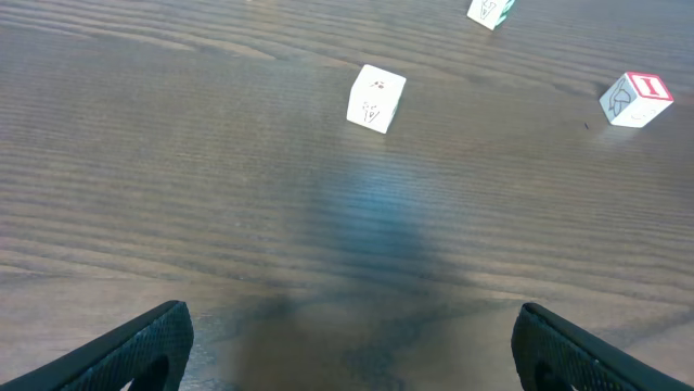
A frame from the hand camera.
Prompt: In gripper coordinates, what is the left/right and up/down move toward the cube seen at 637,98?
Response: Move the gripper 8.7 inches right and 0.9 inches up.

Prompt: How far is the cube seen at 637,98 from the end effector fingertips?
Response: Around 11.8 inches to the cube seen at 637,98.

